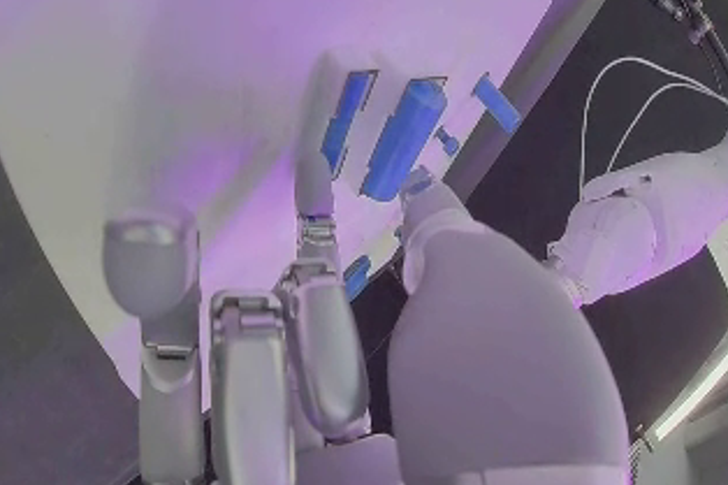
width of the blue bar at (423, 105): 0.02 m
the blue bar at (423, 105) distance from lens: 0.14 m
